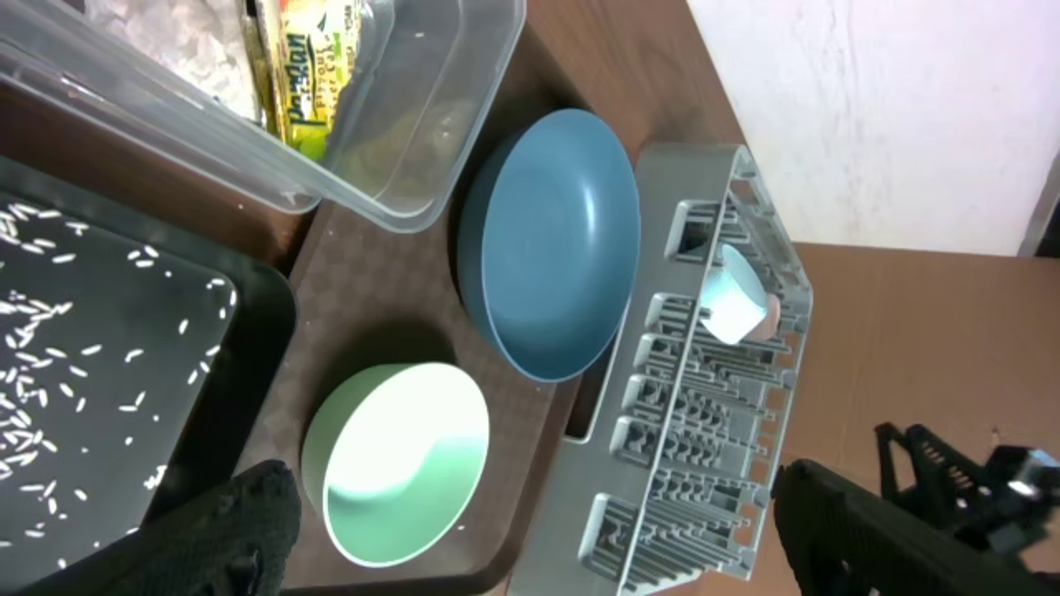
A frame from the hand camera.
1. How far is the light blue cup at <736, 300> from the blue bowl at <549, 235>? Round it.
about 23 cm
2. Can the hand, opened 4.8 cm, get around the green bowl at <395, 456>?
no
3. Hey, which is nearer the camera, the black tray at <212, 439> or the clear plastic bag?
the clear plastic bag
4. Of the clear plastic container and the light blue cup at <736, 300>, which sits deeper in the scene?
the light blue cup
